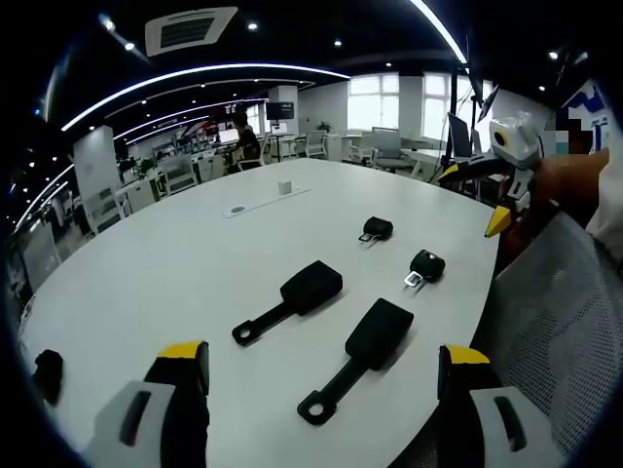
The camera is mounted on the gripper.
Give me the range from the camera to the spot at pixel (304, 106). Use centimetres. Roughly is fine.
568 cm
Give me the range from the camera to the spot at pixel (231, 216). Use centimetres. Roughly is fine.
51 cm
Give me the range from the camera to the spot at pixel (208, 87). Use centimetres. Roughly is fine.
388 cm
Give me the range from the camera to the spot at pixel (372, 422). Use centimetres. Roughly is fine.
14 cm
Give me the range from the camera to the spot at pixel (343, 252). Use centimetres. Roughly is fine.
37 cm
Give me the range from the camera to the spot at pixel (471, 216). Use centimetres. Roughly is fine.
51 cm
